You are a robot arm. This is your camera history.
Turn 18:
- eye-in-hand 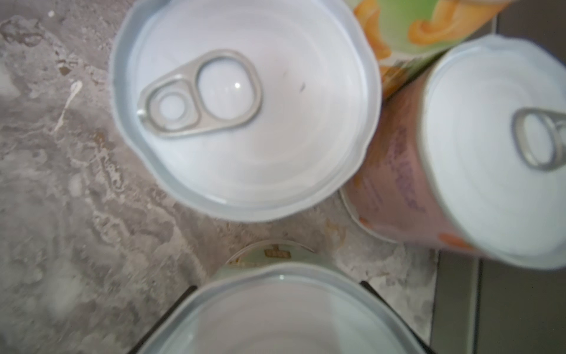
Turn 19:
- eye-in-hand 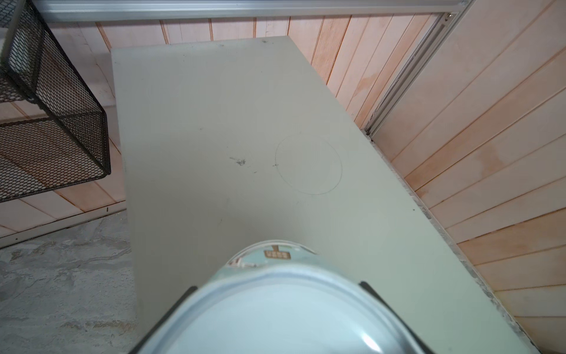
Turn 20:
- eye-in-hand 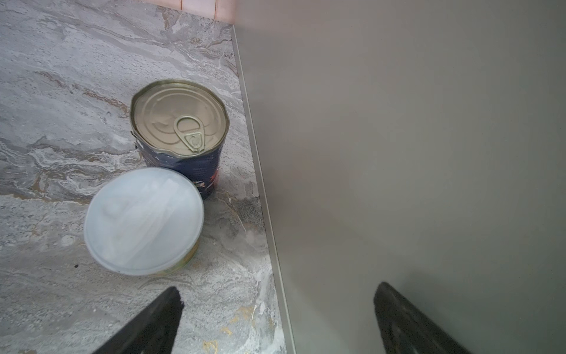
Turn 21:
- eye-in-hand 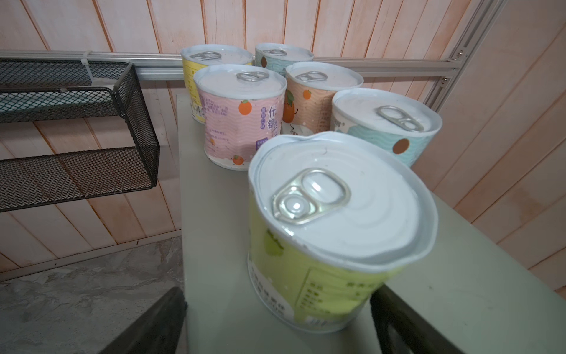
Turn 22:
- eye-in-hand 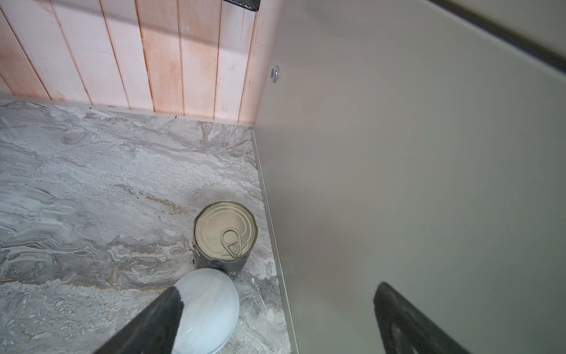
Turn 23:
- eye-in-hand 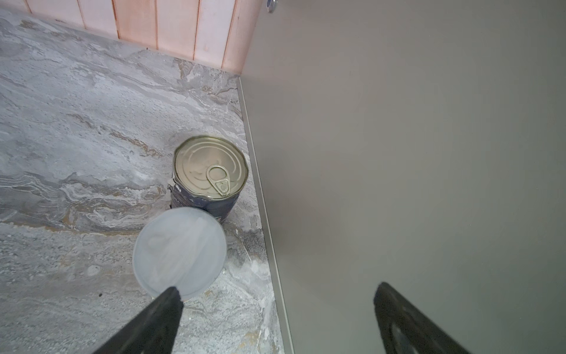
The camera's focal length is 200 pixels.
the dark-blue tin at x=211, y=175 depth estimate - 0.198 metres
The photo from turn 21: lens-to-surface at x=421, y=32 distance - 0.469 metres
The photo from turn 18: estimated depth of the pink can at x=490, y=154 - 0.066 metres
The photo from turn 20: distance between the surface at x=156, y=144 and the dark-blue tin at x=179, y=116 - 0.029 metres
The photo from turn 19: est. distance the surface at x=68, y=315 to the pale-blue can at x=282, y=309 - 0.533 metres
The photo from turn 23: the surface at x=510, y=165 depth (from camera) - 0.087 metres
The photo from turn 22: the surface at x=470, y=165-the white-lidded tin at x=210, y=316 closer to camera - the surface at x=470, y=165
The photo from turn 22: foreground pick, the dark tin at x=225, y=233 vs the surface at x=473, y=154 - the surface at x=473, y=154
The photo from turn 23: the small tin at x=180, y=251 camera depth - 0.172 metres
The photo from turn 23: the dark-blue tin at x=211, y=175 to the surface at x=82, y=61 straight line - 0.322 metres
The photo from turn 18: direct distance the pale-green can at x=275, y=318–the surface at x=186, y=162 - 0.045 metres
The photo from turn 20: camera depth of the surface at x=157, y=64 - 0.305 metres
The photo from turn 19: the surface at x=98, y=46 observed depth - 0.271 metres
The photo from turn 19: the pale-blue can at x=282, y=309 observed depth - 0.057 metres
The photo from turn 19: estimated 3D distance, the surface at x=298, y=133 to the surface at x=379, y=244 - 0.111 metres
